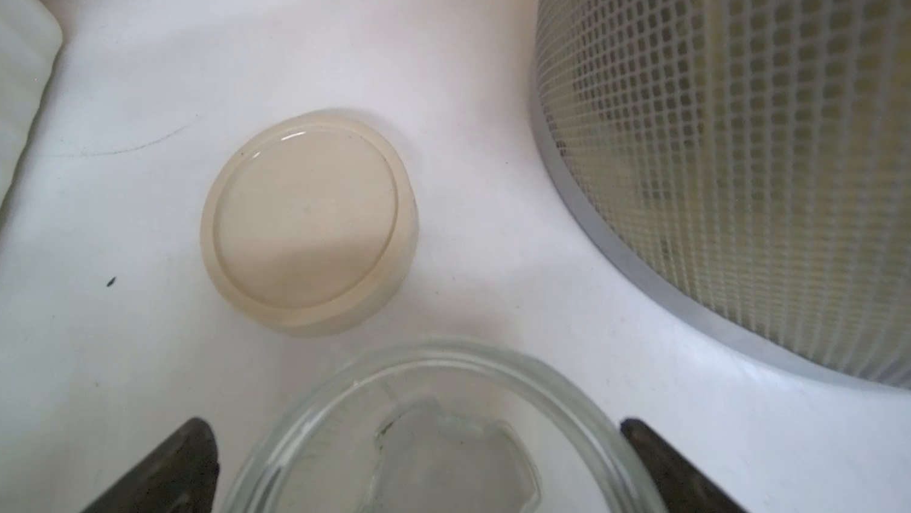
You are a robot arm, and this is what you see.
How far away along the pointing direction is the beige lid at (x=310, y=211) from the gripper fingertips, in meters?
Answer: Around 0.086 m forward.
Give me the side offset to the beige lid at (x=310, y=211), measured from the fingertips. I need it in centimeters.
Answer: About 4.3 cm to the left, I think.
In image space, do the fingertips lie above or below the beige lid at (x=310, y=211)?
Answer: The fingertips appear below the beige lid at (x=310, y=211) in the image.
